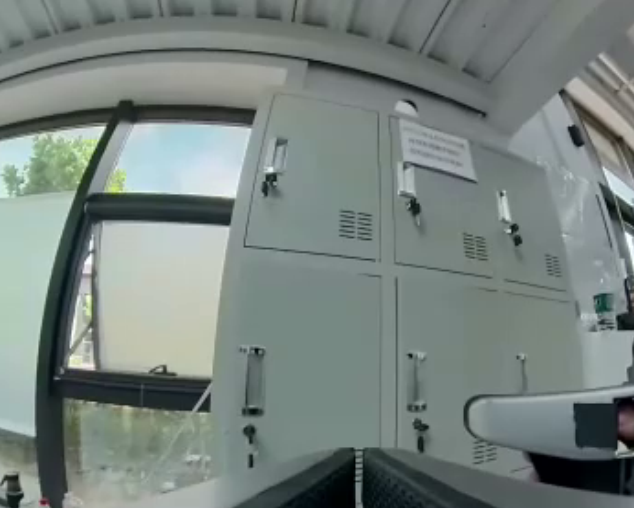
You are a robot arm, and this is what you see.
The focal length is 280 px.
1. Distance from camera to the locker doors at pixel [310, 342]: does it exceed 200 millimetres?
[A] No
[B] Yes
[B] Yes
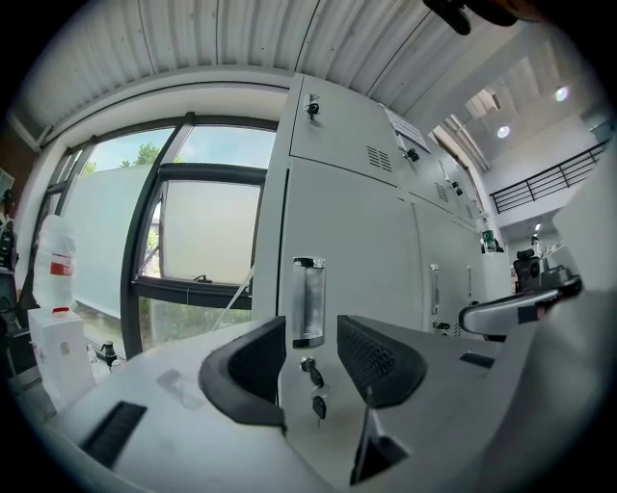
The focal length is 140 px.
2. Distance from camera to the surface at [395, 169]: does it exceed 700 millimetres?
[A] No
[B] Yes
[A] No
